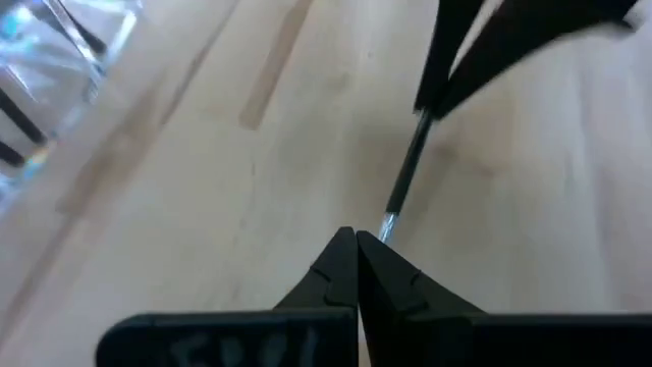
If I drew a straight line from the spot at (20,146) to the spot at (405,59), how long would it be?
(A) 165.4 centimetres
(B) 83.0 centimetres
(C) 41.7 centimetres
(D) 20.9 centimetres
(D)
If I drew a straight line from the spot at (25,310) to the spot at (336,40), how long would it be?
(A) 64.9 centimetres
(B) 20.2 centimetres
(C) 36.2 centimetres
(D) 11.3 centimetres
(B)
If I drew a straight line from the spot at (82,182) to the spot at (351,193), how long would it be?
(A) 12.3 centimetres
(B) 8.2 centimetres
(A)
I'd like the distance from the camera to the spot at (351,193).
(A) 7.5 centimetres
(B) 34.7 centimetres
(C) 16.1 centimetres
(C)
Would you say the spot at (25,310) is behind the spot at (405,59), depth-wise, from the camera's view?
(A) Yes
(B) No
(B)
